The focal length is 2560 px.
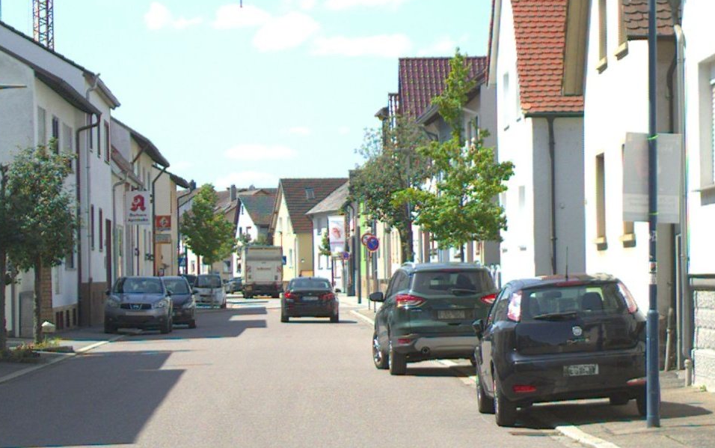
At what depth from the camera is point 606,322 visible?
84.5 ft

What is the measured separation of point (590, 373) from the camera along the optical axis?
25395 mm

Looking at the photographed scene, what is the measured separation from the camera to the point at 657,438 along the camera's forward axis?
22.9 m

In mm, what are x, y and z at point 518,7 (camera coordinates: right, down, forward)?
(3820, -5110, 61093)

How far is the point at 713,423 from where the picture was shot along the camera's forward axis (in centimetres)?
2454

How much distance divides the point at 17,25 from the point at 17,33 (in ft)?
0.78

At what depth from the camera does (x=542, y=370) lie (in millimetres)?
25647

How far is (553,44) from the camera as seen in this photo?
54620 millimetres

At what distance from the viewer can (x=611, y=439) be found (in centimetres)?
2329

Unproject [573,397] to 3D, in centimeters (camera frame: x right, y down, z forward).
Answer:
(219, 175, 2608)

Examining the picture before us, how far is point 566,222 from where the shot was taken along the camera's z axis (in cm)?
5360

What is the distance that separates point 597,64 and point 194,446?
22852 millimetres

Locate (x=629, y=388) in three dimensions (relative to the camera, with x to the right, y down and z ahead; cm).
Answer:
(273, 164, 2570)

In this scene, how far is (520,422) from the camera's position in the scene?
26.3 m
